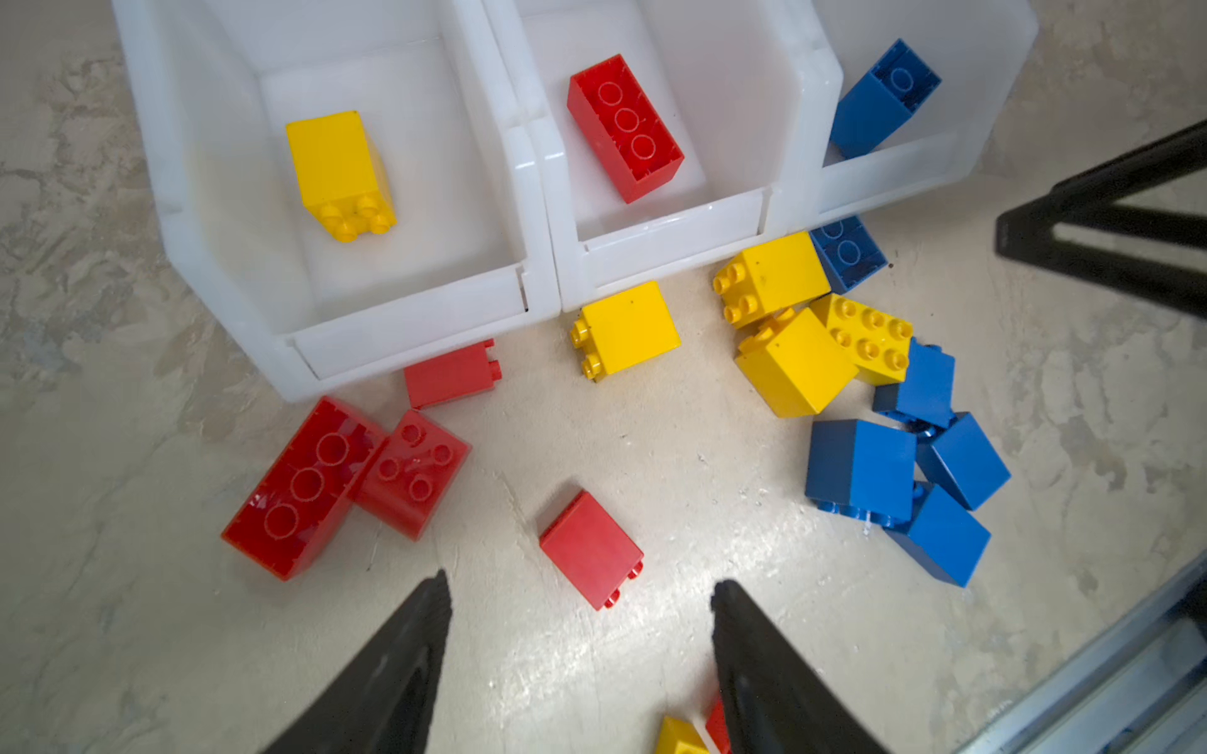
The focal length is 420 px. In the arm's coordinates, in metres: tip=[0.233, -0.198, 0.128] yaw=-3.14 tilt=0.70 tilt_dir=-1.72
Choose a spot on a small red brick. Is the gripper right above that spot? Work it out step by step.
Small red brick: at (586, 544)
Where the gripper would land: (560, 539)
Offset right in the picture ≈ 0.012 m
Offset up in the picture ≈ -0.003 m
Picture right, in the arm's axes = (cos(yaw), sin(yaw)) = (cos(-3.14), sin(-3.14)) = (-1.000, -0.002)
Picture up, in the arm's axes = (-sin(yaw), cos(yaw)) = (0.002, -1.000)
Move = offset right × picture right + offset up × picture up = 0.012 × (-1.000, -0.002) + (-0.003) × (0.002, -1.000) = (-0.012, 0.003) m
Goal = tip + move = (0.233, -0.198) + (-0.012, 0.003) = (0.221, -0.195) m
Length of the move = √((-0.012)² + 0.003²) = 0.012 m
Lined up (within 0.02 m)? 0.012 < 0.02, so yes
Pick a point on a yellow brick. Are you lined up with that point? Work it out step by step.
Yellow brick: at (339, 173)
Where the gripper would land: (560, 539)
Offset right in the picture ≈ -0.099 m
Offset up in the picture ≈ 0.146 m
Picture right, in the arm's axes = (cos(yaw), sin(yaw)) = (cos(-3.14), sin(-3.14)) = (-1.000, -0.002)
Picture up, in the arm's axes = (-sin(yaw), cos(yaw)) = (0.002, -1.000)
Move = offset right × picture right + offset up × picture up = -0.099 × (-1.000, -0.002) + 0.146 × (0.002, -1.000) = (0.099, -0.146) m
Goal = tip + move = (0.233, -0.198) + (0.099, -0.146) = (0.332, -0.344) m
Length of the move = √(0.099² + (-0.146)²) = 0.176 m
Lined up (within 0.02 m)? 0.176 ≥ 0.02, so no
